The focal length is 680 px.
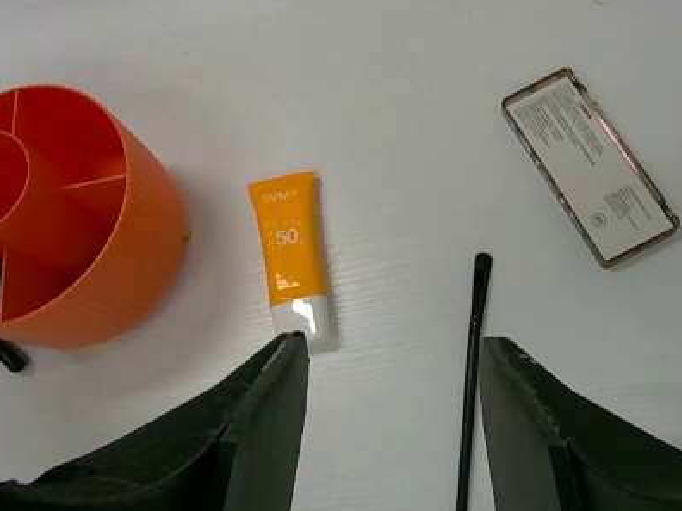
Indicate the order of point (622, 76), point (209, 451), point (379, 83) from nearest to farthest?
point (209, 451) < point (622, 76) < point (379, 83)

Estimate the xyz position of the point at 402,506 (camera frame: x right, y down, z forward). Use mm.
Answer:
(35, 141, 380)

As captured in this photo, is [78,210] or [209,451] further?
[78,210]

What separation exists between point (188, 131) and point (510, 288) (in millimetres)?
253

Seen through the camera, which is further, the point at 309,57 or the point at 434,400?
the point at 309,57

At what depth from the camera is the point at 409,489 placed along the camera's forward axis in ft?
1.254

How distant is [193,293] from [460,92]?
0.223 m

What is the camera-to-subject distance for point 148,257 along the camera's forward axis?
1.324ft

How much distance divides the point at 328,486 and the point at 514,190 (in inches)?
8.36

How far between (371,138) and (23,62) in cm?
29.5

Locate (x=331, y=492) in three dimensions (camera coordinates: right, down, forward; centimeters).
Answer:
(-0.5, 13.7, 39.2)

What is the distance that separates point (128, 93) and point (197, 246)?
0.464 feet

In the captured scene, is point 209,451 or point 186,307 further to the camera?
point 186,307

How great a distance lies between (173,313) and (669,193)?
0.322 metres

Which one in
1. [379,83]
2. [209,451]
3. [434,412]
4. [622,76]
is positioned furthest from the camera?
[379,83]

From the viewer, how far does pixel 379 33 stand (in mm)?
484

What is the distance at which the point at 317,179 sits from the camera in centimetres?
45.8

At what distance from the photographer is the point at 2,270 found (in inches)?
15.35

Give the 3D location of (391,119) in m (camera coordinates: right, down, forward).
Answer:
(0.035, -0.092, 0.460)

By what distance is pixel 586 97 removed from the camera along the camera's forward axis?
16.53 inches

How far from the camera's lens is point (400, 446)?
39.0 centimetres

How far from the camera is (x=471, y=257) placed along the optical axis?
41.6 cm

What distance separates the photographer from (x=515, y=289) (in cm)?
40.3
